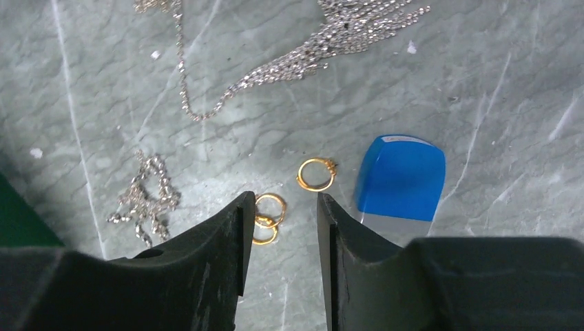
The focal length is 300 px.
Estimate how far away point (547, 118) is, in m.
0.17
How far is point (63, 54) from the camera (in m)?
0.16
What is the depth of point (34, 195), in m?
0.19
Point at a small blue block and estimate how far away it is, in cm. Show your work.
Pixel: (401, 179)
Opposite edges: (396, 216), (406, 137)
Apparent span = sqrt((406 - 396)^2 + (216 - 137)^2) = 80 px
Physical span: about 4.4 cm
Distance = focal length * physical span / apparent span = 300 * 4.4 / 80 = 16.5 cm
